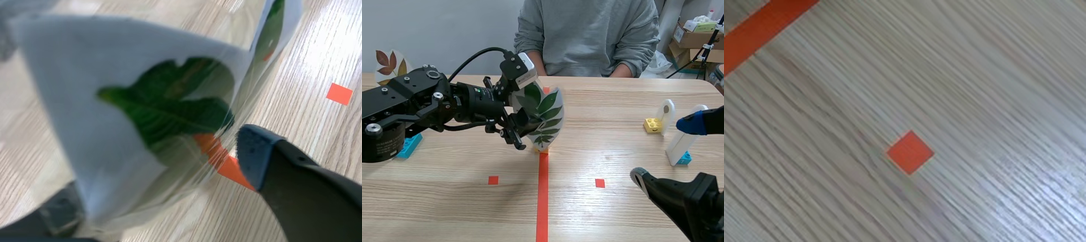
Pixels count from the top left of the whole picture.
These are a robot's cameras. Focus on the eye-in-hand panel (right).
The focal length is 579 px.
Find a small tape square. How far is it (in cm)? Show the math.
Location: (910, 152)
Opposite edges: (897, 166), (923, 140)
Apparent span = sqrt((923 - 897)^2 + (166 - 140)^2) = 37 px
Real span: about 2.1 cm
Distance from the camera = focal length * real span / apparent span = 579 * 2.1 / 37 = 32.9 cm
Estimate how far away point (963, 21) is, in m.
0.364
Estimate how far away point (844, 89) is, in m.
0.337
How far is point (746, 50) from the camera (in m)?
0.337
